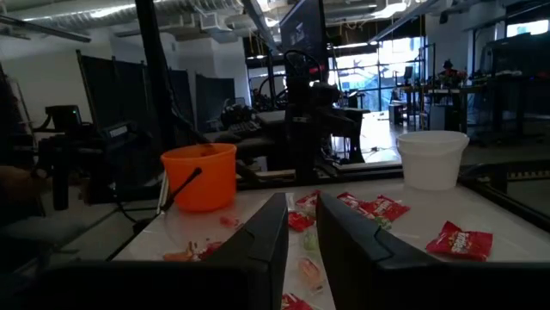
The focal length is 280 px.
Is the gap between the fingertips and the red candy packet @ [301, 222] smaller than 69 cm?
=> Yes.
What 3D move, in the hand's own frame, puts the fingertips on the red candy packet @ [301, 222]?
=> Right by 3.4 cm, then down by 25.2 cm, then forward by 36.3 cm.
